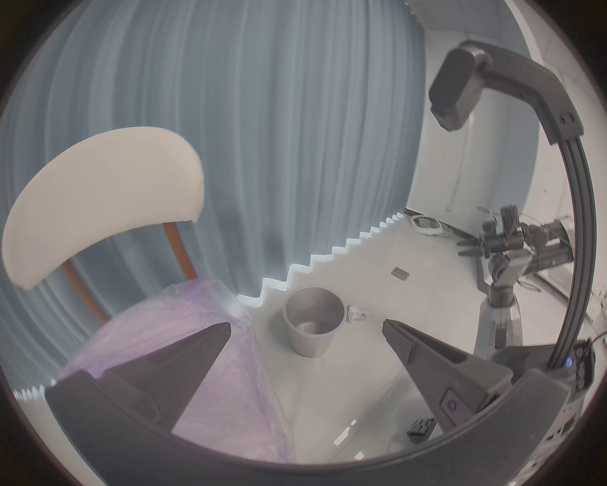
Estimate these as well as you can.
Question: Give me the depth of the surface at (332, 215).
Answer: 105.6cm

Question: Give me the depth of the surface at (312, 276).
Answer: 107.2cm

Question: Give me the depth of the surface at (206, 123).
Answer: 41.4cm

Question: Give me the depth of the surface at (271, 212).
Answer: 74.7cm

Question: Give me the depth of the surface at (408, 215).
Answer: 216.2cm

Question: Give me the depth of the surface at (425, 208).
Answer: 192.8cm

